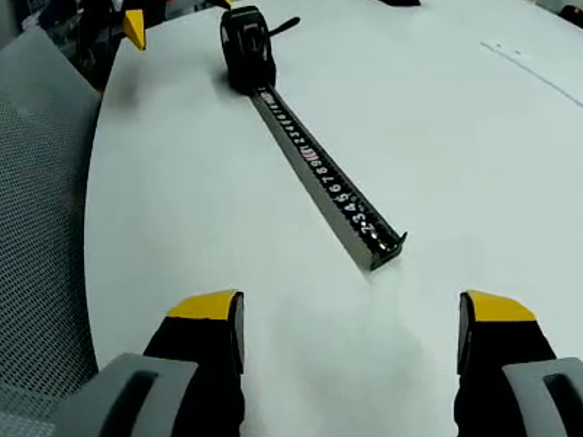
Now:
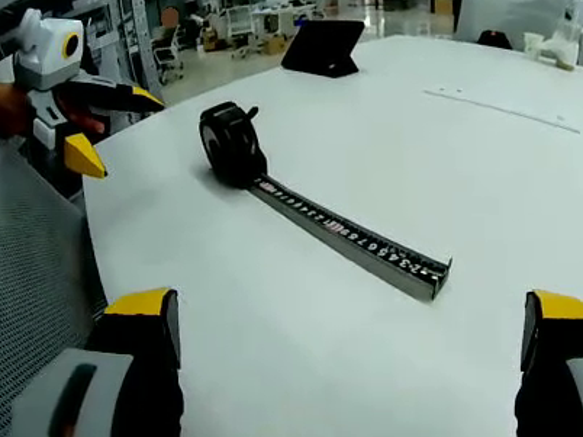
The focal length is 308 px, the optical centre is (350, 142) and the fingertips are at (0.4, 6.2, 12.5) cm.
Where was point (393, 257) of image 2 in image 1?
[350, 207]
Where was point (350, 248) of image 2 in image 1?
[313, 183]
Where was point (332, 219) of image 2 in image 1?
[311, 147]
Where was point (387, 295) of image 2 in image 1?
[331, 249]
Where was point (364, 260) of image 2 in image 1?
[322, 201]
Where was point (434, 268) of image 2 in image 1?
[386, 236]
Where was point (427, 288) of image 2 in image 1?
[368, 255]
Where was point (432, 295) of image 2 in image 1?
[372, 266]
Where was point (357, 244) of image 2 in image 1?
[320, 180]
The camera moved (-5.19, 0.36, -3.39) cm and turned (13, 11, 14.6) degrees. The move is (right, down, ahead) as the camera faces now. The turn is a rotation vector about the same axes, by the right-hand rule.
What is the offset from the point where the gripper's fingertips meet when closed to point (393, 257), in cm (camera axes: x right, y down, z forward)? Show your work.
Same point in image 1: (350, 207)
Lens distortion: small
Without the rotation = (350, 207) rotated by (-13, -11, -14.6) degrees = (316, 292)
Shift in x = 316 − 393 = -77 px
Pixels from centre = 316 − 350 = -34 px
Depth = (focal length × move right − pixels from centre × move ahead) / shift = (308 × (-5.19) − (-34) × (-3.39)) / (-77) = (-1598.52 − 115.26) / (-77) = -1713.78 / (-77) = 22.3 cm
Right of the camera ≈ 3.3 cm
Down from the camera ≈ 8.8 cm
Offset = (right, down, depth) − fingertips = (3.3, 8.8, 22.3) − (0.4, 6.2, 12.5) = (2.9, 2.6, 9.8) cm
If I closed now, would that point be between the fingertips? no
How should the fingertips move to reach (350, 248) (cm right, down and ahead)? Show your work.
Same point in image 1: (313, 183)
Lens distortion: small
Without the rotation = (313, 183) rotated by (-13, -11, -14.6) degrees = (269, 278)
Shift in x = 269 − 350 = -81 px
Pixels from centre = 269 − 350 = -81 px
Depth = (focal length × move right − pixels from centre × move ahead) / shift = (308 × (-5.19) − (-81) × (-3.39)) / (-81) = (-1598.52 − 274.59) / (-81) = -1873.11 / (-81) = 23.1 cm
Right of the camera ≈ 0.0 cm
Down from the camera ≈ 8.3 cm
Offset = (right, down, depth) − fingertips = (0.0, 8.3, 23.1) − (0.4, 6.2, 12.5) = (-0.4, 2.1, 10.6) cm
If I closed now, would that point be between the fingertips? no
